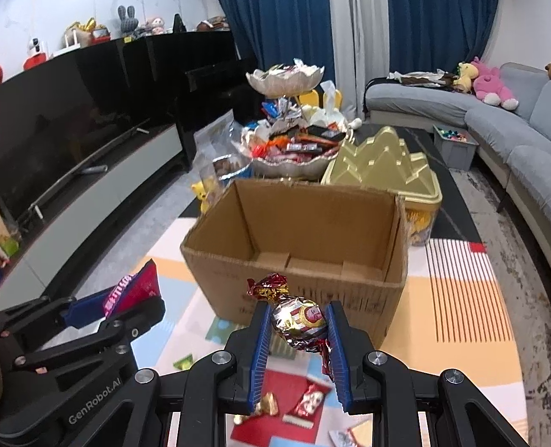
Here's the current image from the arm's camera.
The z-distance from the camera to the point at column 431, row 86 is 1.56 m.
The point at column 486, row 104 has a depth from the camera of 1.36 m.
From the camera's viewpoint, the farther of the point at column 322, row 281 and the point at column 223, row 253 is the point at column 223, row 253.
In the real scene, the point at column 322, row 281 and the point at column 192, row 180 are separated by 1.67 m, point to point.
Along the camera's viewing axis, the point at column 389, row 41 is 1.86 m out.
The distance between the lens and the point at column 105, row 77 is 1.24 m.
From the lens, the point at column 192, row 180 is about 1.73 m away.
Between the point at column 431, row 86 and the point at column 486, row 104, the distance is 0.48 m.
